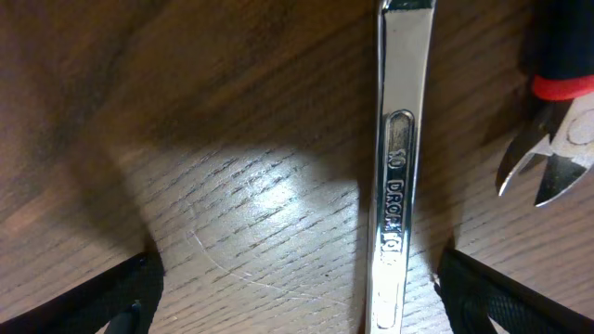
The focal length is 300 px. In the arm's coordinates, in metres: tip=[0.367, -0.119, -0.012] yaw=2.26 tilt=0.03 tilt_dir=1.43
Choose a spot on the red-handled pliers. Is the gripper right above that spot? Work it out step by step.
Red-handled pliers: pixel (555, 137)
Spot straight below the gripper: (293, 270)
Error right in the image ≈ 0.056 m
Error up in the image ≈ 0.049 m
Image right, in the arm's axes = (cos(yaw), sin(yaw)) = (cos(2.26), sin(2.26)) = (-0.636, 0.772)
Image up, in the arm's axes = (-sin(yaw), cos(yaw)) = (-0.772, -0.636)
Move = error right × image right + error up × image up = 0.056 × (-0.636, 0.772) + 0.049 × (-0.772, -0.636) = (-0.073, 0.012) m
Goal = tip + move = (0.367, -0.119) + (-0.073, 0.012) = (0.294, -0.107) m
Length of the move = √((-0.073)² + 0.012²) = 0.074 m
Lined up (within 0.02 m)? 0.074 ≥ 0.02, so no
